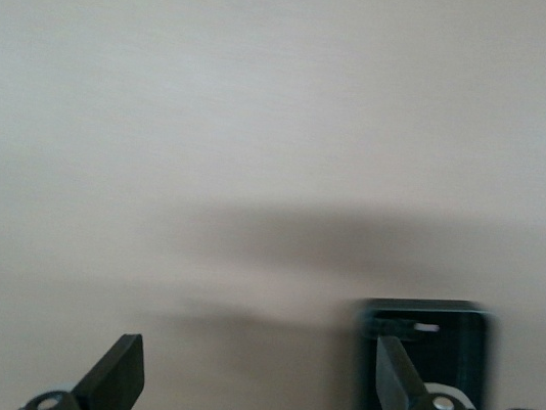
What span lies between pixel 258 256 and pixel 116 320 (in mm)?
90

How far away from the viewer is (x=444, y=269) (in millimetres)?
211

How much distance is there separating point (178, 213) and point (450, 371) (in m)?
0.166

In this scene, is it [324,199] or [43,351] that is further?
[43,351]

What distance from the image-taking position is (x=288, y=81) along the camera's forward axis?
0.674 ft

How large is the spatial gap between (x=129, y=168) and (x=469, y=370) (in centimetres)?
21.0

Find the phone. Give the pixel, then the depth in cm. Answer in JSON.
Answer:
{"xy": [437, 337], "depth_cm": 20.2}

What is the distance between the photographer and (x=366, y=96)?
20.3 cm

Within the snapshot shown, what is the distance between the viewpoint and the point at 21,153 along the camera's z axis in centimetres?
22.1

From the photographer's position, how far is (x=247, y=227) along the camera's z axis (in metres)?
0.217

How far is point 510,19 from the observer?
0.193 m

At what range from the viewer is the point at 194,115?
0.211 m

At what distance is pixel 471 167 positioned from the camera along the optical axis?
0.204 m

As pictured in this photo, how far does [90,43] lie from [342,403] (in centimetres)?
24.1

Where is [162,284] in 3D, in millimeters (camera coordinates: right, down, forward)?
(-62, 44, 224)

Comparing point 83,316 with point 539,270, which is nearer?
point 539,270

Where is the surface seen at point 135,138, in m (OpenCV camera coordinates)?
(-0.074, -0.036, 0.215)
